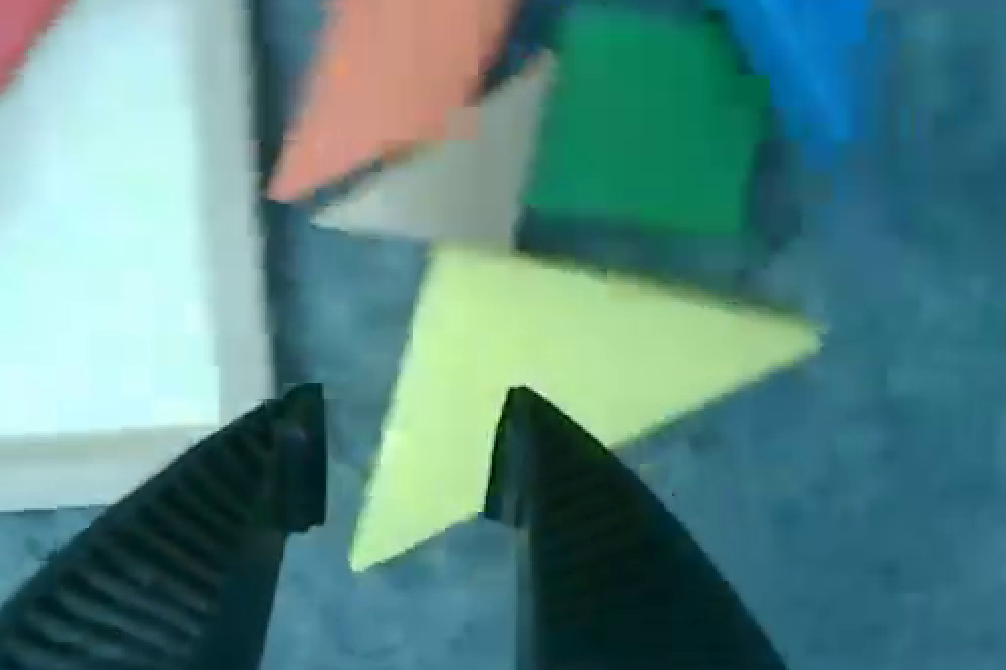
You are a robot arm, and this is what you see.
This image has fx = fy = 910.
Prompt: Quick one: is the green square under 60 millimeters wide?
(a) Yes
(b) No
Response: (a) Yes

